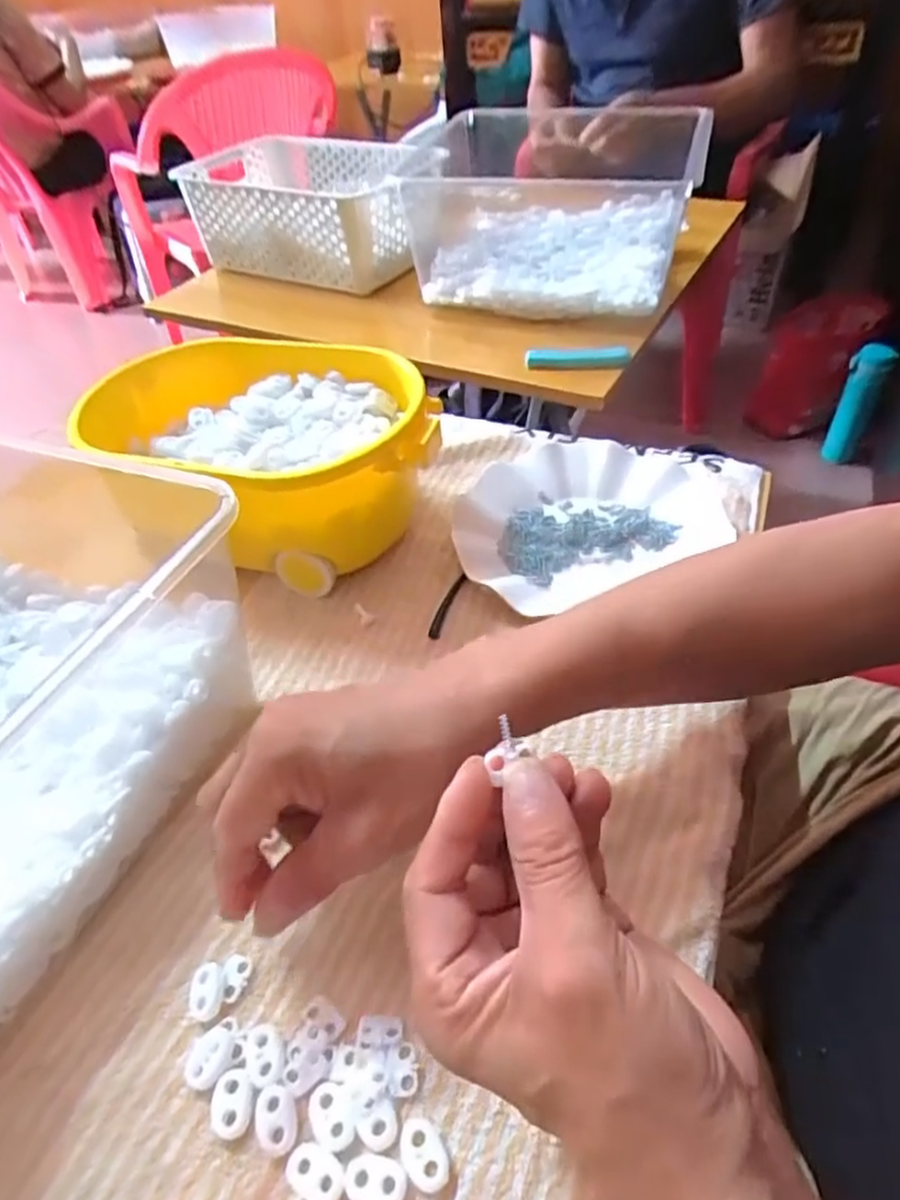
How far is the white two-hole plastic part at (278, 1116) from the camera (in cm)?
26.8
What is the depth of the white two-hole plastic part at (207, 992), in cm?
30.2
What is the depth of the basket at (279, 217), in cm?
88.5
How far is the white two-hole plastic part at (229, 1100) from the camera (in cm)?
27.2
